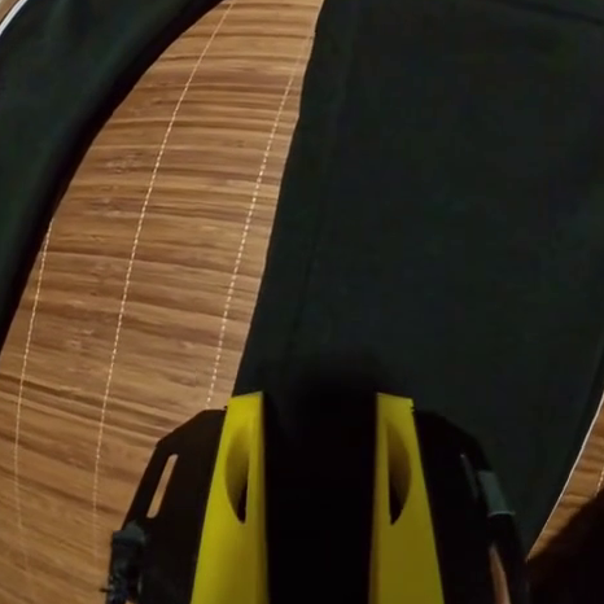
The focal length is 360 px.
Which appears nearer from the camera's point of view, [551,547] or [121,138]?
[551,547]

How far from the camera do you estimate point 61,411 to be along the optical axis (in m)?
0.19

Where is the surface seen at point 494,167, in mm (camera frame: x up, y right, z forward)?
(82, 104, 186)

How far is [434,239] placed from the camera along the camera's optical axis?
0.600 ft

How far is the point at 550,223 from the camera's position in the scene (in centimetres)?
17.9

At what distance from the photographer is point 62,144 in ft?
0.68

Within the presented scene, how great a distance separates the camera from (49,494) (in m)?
0.18

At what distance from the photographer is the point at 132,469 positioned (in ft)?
0.60

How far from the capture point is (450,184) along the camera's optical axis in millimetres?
186

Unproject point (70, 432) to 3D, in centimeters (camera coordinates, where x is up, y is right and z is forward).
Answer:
(-7.1, -14.6, 18.9)

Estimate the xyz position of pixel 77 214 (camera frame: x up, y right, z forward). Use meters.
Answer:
(0.064, -0.141, 0.209)

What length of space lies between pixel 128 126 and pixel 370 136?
0.490 ft

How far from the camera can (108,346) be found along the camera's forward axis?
19.5 cm

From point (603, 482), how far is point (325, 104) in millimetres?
285

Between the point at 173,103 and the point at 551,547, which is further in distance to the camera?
the point at 173,103

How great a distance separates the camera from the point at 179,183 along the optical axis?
0.674ft

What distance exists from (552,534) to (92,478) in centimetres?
29.5

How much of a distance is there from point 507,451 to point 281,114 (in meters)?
0.23

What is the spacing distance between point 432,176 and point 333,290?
0.08m

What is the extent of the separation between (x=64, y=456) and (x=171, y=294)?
126 mm
